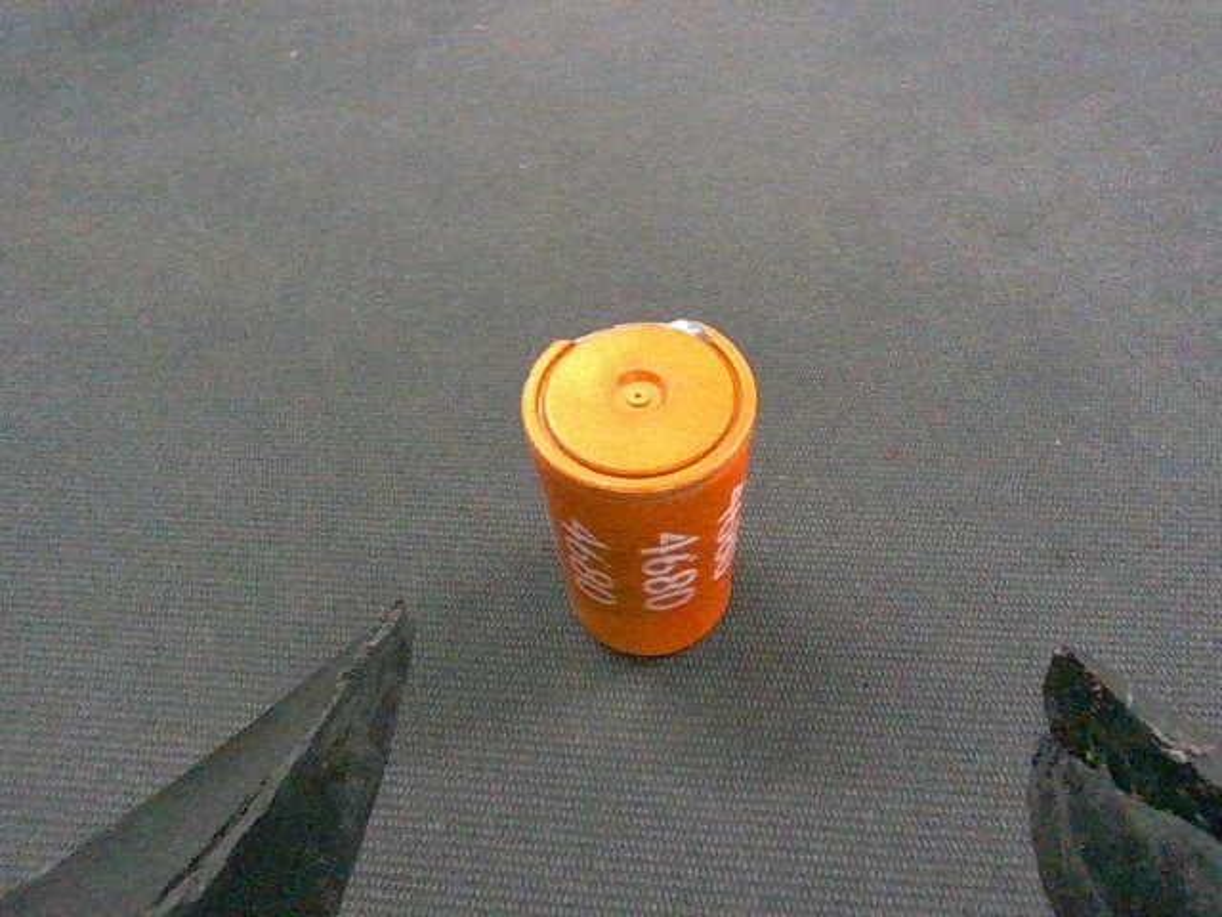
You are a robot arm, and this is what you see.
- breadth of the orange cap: 4.2 centimeters
